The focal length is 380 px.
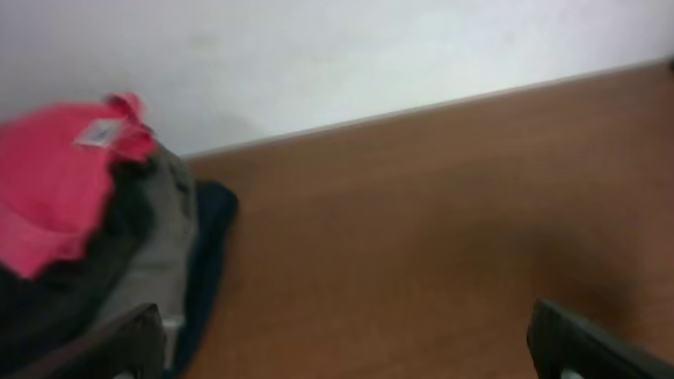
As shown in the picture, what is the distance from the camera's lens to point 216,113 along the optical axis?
55.5 centimetres

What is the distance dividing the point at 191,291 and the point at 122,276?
0.074 metres

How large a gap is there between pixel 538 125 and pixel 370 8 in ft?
1.017

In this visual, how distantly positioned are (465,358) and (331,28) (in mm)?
428

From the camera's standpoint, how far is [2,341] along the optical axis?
0.273 meters

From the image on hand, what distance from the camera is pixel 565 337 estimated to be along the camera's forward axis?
0.257 ft

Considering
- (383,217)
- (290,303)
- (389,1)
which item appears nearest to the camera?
(290,303)

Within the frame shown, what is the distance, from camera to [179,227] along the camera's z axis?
0.383 m

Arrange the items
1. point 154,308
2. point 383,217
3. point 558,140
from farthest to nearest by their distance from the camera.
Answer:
point 558,140
point 383,217
point 154,308

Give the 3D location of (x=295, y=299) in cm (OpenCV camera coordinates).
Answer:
(-4.3, 11.4, 39.2)

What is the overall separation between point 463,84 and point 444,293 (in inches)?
15.09

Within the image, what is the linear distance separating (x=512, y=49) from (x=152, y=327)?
25.68 inches

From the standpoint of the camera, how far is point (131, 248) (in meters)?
0.329

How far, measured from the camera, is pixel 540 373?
0.090 metres

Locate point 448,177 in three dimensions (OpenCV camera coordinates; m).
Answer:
(0.150, -0.016, 0.502)

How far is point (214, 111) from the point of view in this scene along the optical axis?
21.75 inches

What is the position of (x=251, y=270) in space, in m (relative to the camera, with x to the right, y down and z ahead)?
(-0.095, 0.090, 0.422)

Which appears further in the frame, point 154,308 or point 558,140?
point 558,140

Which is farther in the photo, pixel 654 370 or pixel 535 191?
pixel 535 191

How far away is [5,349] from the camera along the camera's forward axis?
272mm

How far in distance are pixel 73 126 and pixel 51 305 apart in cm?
14.5

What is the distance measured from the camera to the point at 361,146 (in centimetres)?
56.9

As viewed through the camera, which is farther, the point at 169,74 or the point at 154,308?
the point at 169,74
